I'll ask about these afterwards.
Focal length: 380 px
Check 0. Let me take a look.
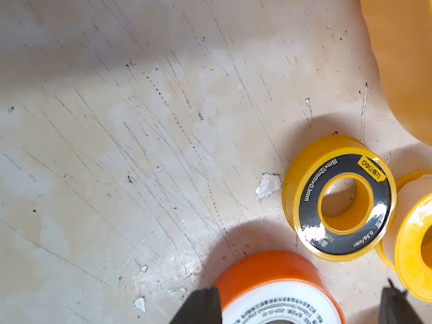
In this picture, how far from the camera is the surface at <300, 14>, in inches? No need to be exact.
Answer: Approximately 7 inches
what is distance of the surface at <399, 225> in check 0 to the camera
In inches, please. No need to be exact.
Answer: Approximately 7 inches
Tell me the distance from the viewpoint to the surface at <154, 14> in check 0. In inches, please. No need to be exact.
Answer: Approximately 6 inches
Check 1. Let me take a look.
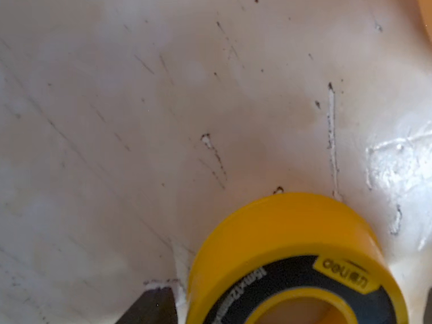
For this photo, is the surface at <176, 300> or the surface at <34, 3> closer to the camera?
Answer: The surface at <34, 3>
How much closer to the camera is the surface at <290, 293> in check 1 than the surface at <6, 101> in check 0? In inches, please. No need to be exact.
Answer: 3 inches
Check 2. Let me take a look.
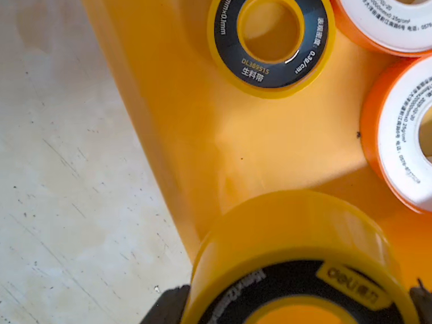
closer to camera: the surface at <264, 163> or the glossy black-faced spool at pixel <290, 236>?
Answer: The glossy black-faced spool at pixel <290, 236>
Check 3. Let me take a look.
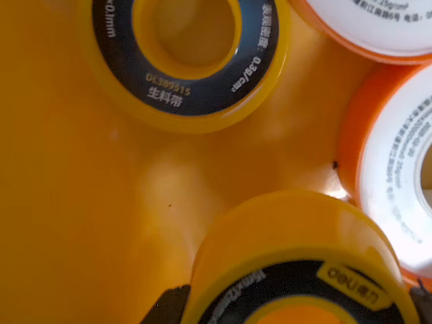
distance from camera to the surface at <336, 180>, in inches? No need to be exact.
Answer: Approximately 5 inches
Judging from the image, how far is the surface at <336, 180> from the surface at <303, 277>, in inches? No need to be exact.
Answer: Approximately 2 inches
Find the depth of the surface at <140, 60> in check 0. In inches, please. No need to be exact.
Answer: Approximately 7 inches
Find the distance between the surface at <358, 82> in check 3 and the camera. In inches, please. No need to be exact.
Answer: Approximately 4 inches
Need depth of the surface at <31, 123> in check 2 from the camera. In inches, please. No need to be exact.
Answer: Approximately 7 inches
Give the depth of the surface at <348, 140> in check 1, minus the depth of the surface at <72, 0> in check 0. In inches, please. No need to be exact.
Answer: -3 inches
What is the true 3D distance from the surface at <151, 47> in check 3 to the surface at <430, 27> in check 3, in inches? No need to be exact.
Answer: Approximately 3 inches
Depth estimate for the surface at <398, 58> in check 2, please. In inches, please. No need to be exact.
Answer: Approximately 6 inches
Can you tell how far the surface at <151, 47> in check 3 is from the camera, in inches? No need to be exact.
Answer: Approximately 4 inches
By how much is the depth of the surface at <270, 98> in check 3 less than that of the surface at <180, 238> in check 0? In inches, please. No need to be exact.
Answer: 3 inches
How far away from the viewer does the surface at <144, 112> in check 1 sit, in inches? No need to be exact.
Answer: Approximately 4 inches
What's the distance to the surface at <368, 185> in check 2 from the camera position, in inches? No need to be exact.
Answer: Approximately 7 inches
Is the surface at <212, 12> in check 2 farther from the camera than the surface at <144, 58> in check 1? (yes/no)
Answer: Yes
